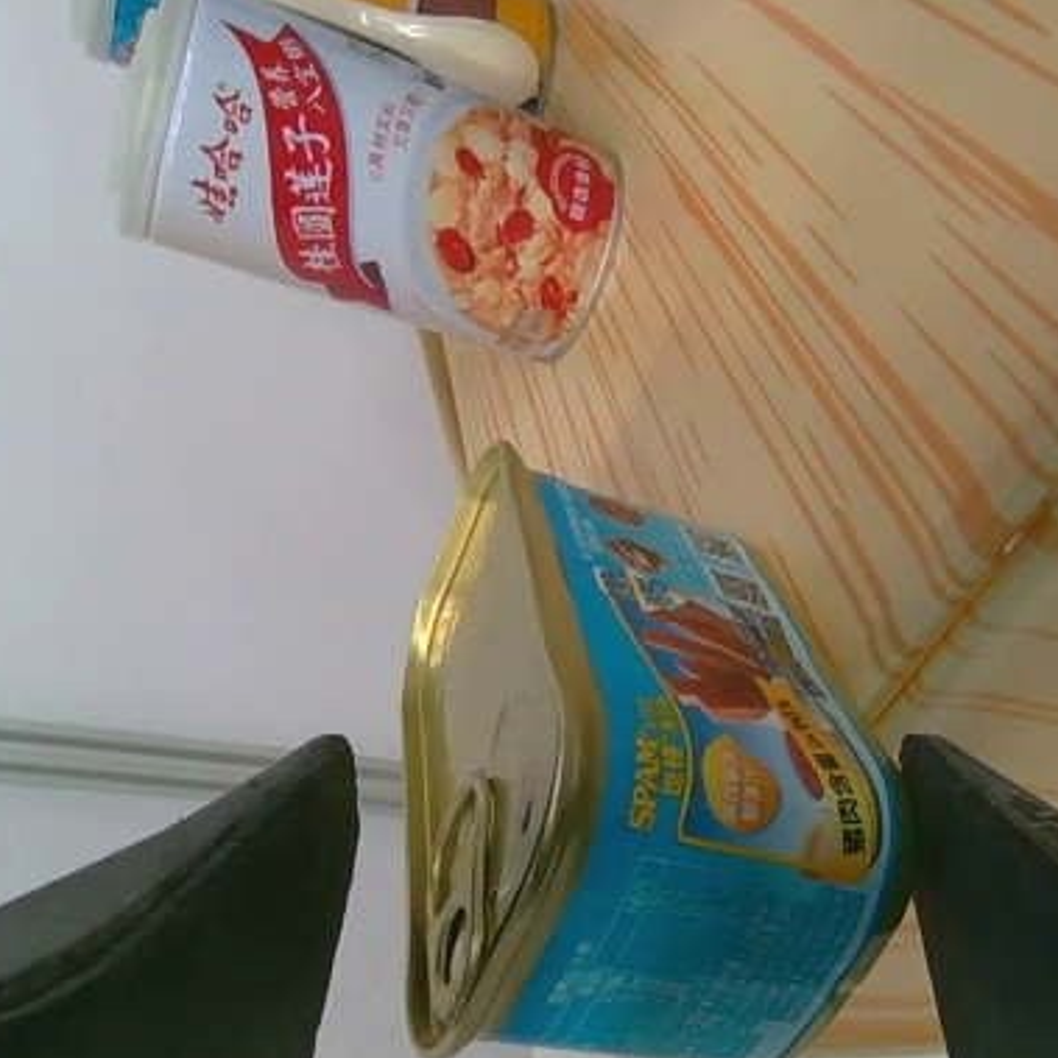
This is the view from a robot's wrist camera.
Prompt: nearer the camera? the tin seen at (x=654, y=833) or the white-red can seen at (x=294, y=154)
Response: tin

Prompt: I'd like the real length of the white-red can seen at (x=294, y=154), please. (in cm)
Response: 12.3

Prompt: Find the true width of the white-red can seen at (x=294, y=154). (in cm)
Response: 6.2

